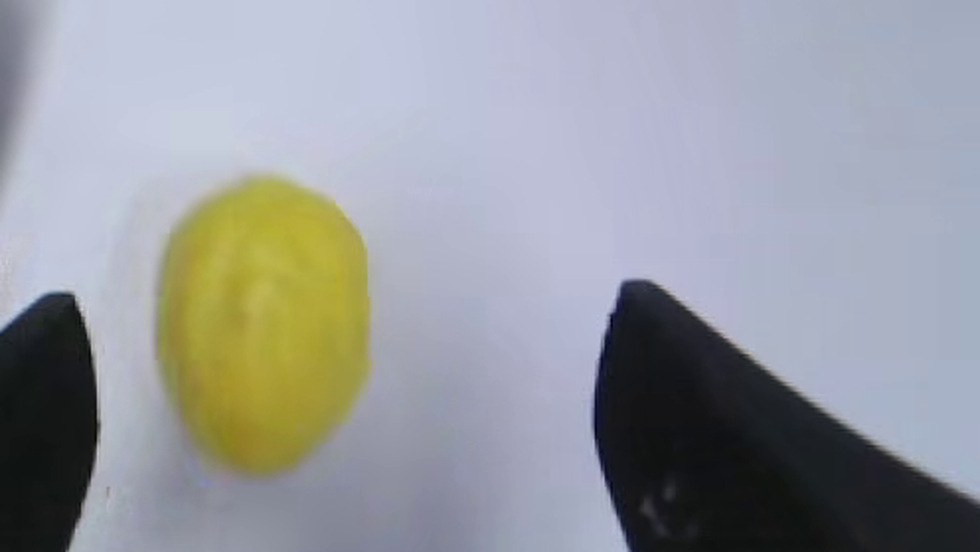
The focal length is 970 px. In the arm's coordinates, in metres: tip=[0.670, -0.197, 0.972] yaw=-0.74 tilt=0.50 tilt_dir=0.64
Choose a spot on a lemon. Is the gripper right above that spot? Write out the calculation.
Lemon: pixel (263, 317)
Going straight down, the gripper lands at: (293, 299)
Gap right in the image: about -0.008 m
Gap up in the image: about -0.005 m
Image right, in the arm's axes = (cos(yaw), sin(yaw)) = (cos(-0.74), sin(-0.74)) = (0.738, -0.674)
Image up, in the arm's axes = (-sin(yaw), cos(yaw)) = (0.674, 0.738)
Move = gap right * image right + gap up * image up = -0.008 * (0.738, -0.674) + (-0.005) * (0.674, 0.738) = (-0.009, 0.002) m
Goal = tip + move = (0.670, -0.197) + (-0.009, 0.002) = (0.661, -0.195) m
Distance to move = sqrt((-0.009)^2 + 0.002^2) = 0.009 m
Lined up (within 0.02 m)? 0.009 < 0.02, so yes
